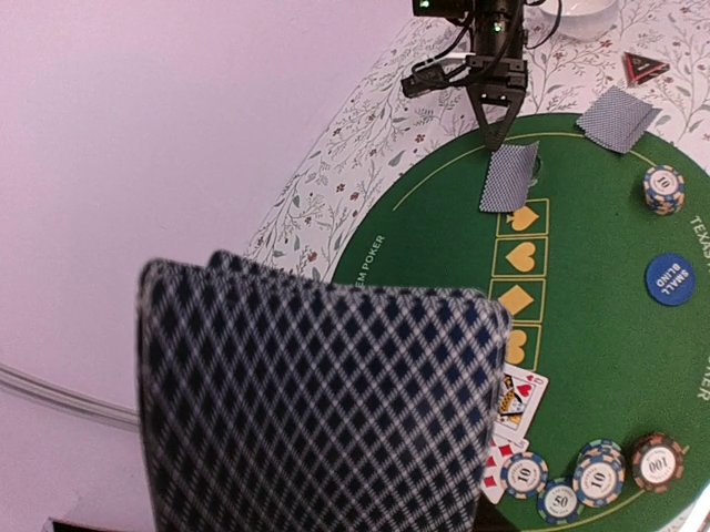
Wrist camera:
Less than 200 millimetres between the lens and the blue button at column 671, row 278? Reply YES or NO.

NO

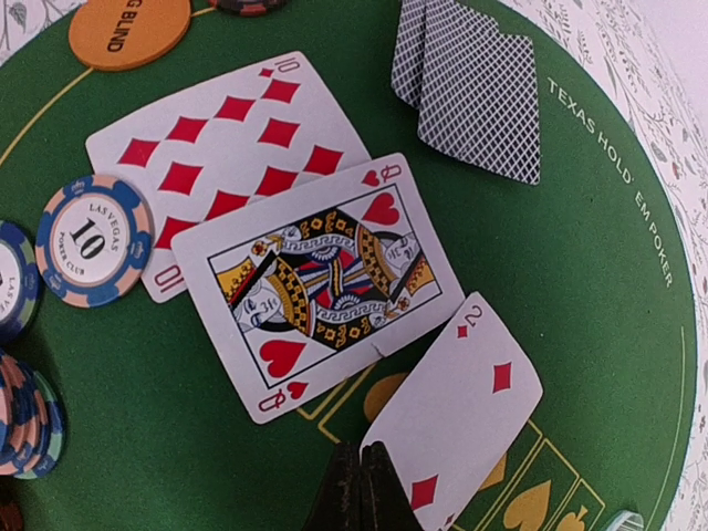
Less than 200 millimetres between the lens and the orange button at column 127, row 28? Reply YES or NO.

YES

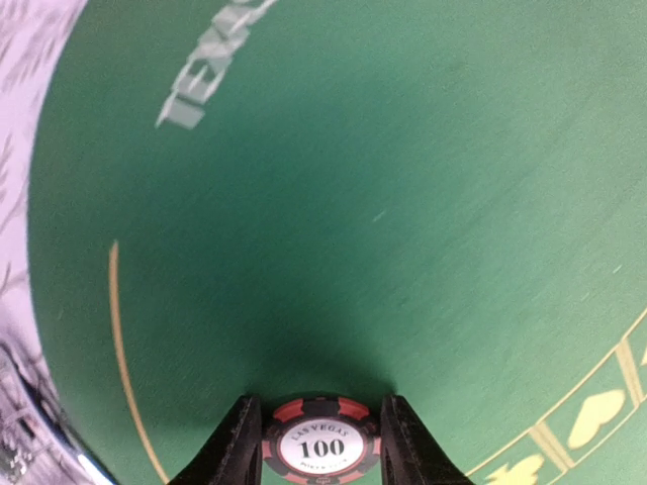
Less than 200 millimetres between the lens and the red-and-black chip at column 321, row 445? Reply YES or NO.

YES

